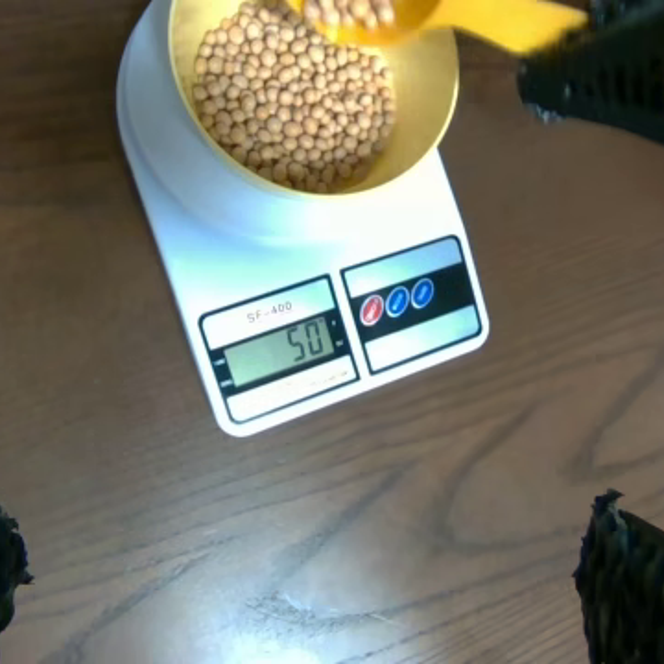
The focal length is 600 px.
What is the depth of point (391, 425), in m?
0.319
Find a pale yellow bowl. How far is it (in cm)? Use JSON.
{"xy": [421, 58], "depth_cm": 26.5}
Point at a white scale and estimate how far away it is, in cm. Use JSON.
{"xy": [327, 288], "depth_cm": 29.4}
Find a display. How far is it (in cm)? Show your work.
Pixel: (297, 343)
Opposite edges: (230, 368), (329, 334)
Apparent span = √((329 − 230)² + (368 − 334)²) = 105 px
Real span ≈ 5.1 cm
Depth = focal length × real span ÷ apparent span = 600 × 5.1 ÷ 105 = 29.1 cm
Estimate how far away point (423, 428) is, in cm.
32.3
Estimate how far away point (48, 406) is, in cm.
28.1
